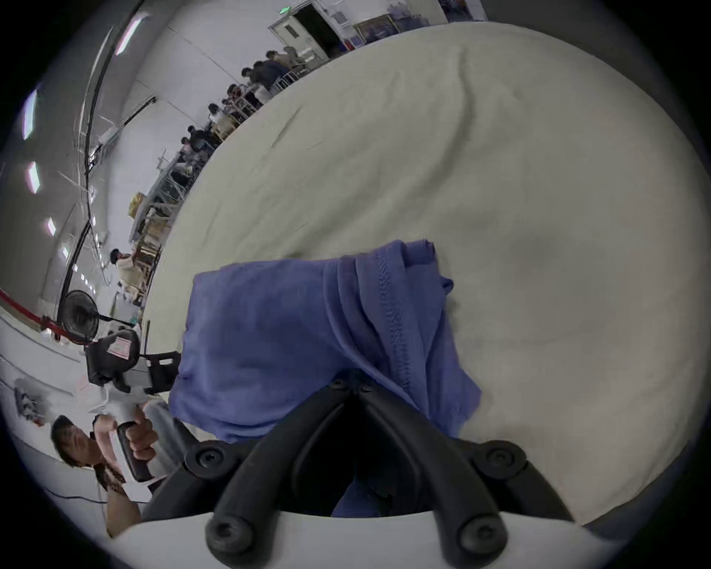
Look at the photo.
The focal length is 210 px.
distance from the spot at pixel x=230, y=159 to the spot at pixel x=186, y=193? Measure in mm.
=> 8647 millimetres
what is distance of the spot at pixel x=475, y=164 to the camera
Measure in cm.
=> 12.8 centimetres
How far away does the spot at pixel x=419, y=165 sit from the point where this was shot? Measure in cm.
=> 14.7 centimetres
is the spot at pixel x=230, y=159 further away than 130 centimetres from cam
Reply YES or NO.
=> NO
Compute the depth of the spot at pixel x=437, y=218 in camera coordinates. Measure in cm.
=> 13.2 centimetres
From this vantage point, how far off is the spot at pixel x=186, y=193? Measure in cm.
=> 589.8 centimetres
